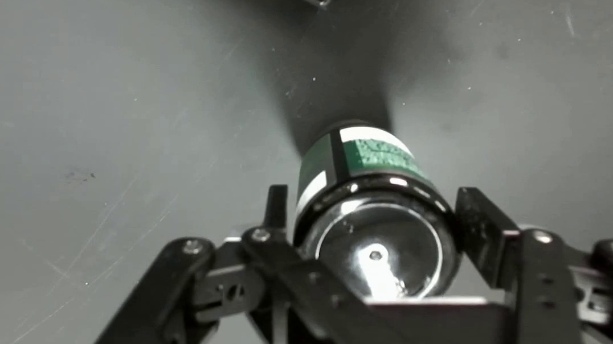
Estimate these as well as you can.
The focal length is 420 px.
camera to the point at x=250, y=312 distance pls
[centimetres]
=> 12.1
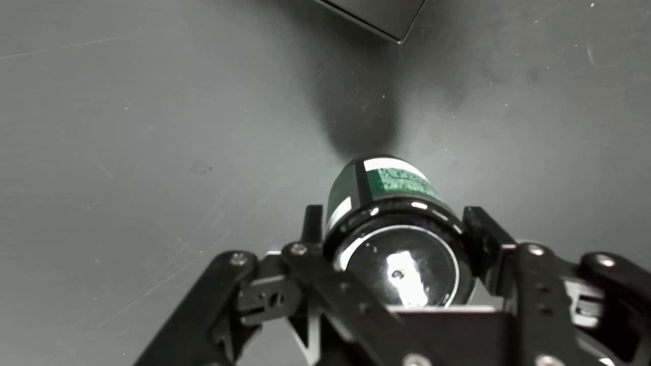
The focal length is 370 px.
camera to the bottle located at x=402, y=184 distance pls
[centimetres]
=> 16.8
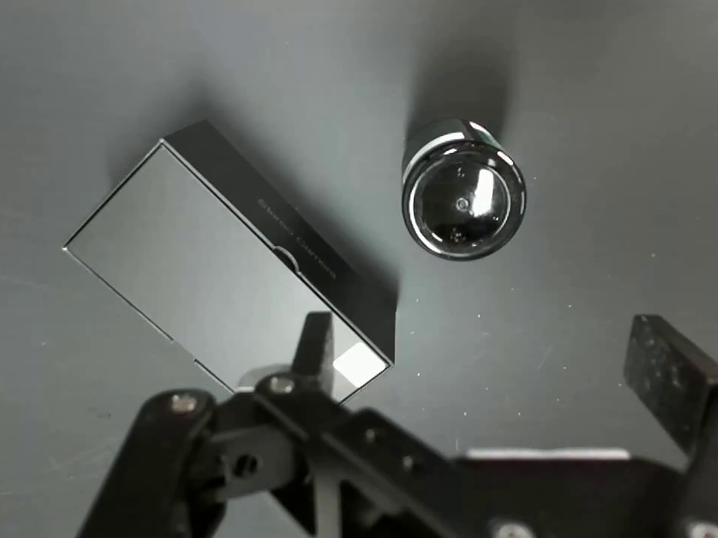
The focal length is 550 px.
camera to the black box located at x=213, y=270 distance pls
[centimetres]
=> 34.4
